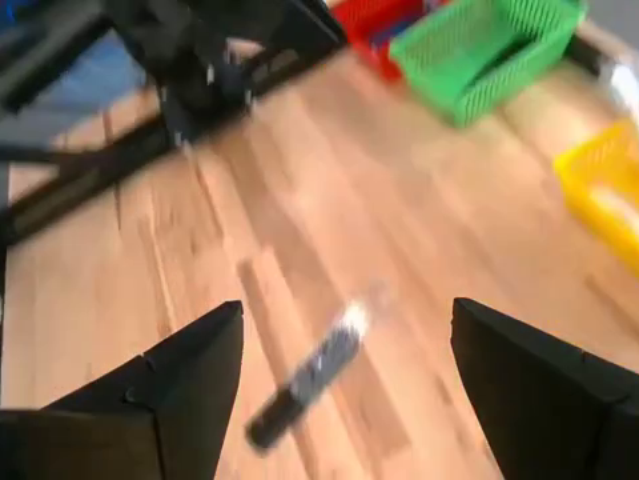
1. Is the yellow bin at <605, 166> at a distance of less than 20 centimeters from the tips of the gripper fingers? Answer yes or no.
No.
